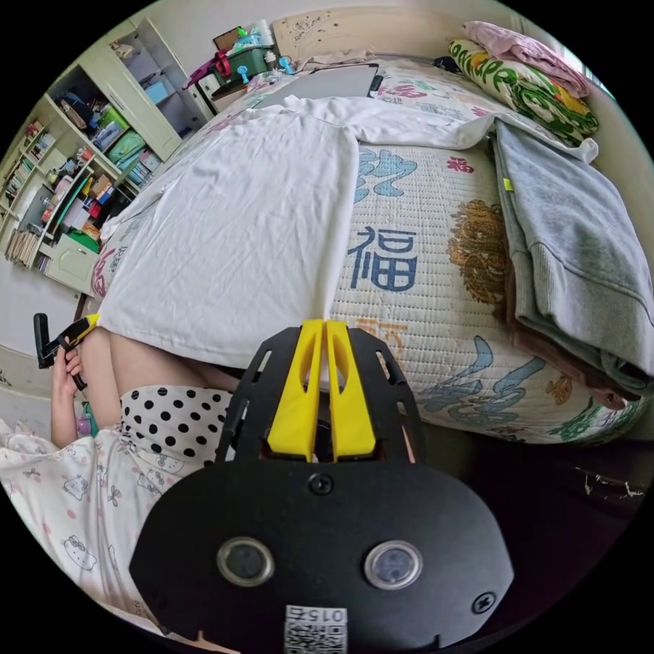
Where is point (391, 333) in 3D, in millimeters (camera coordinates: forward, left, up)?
(263, -85, -8)

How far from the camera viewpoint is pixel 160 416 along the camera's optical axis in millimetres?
268

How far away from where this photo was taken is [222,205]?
1.220ft

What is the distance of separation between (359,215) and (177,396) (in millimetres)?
458

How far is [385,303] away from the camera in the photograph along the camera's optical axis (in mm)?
269

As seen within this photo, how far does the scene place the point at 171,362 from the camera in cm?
35.0

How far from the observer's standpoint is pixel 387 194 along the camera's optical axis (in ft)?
1.051

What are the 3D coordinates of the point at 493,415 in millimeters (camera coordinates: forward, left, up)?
(257, -278, -145)

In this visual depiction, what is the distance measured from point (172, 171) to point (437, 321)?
112.1 centimetres

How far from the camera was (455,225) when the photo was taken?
275mm

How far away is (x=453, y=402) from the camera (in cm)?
28.3

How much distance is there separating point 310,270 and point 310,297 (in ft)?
0.137

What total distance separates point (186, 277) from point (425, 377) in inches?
17.63

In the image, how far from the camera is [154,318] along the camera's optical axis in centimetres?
34.0

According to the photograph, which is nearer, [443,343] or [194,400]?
[443,343]

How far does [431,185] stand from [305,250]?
0.276m

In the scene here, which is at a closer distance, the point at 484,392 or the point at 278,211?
the point at 484,392

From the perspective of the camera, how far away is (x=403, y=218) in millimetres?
299

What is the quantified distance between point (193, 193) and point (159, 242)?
163 millimetres

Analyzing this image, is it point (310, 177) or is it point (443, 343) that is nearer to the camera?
point (443, 343)

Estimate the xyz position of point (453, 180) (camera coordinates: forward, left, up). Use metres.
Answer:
(0.300, -0.249, 0.288)
